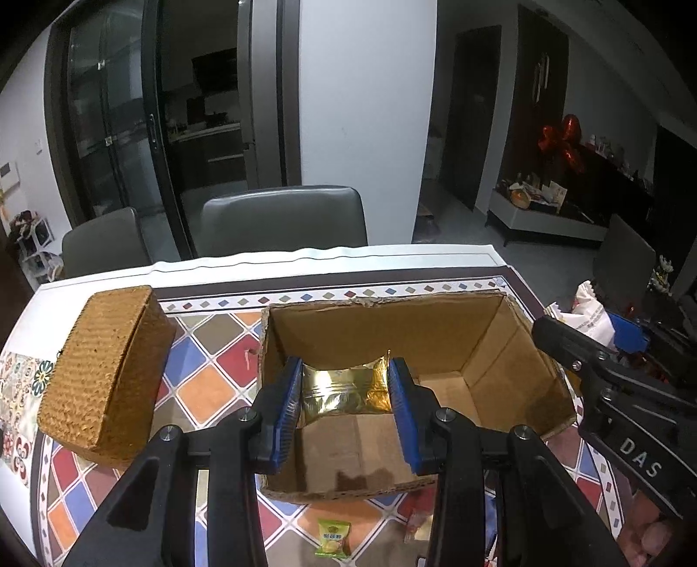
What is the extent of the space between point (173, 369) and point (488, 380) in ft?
1.372

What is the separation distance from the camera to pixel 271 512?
202mm

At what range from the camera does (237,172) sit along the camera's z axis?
2.734 metres

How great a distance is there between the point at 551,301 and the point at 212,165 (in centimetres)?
361.3

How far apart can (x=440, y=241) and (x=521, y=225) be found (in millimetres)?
764

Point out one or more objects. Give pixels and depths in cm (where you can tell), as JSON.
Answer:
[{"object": "gold foil packet", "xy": [344, 389], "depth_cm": 11.3}, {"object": "woven basket", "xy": [105, 371]}, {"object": "open cardboard box", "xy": [501, 349], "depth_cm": 24.2}, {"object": "small green packet", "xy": [333, 537]}]

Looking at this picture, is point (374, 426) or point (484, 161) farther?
point (484, 161)

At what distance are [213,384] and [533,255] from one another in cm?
250.4

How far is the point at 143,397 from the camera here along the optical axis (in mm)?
251

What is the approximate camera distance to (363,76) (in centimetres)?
84.3

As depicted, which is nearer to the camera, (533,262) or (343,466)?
(343,466)

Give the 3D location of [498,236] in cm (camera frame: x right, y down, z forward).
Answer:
(139.6, -54.8, 212.5)

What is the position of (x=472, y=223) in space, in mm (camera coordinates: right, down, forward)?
(1210, -689, 2277)

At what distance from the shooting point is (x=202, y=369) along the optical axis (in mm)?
327

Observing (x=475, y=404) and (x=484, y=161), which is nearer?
(x=475, y=404)

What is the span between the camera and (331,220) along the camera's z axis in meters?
0.554

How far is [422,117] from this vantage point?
988 millimetres

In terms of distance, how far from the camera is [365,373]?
119mm
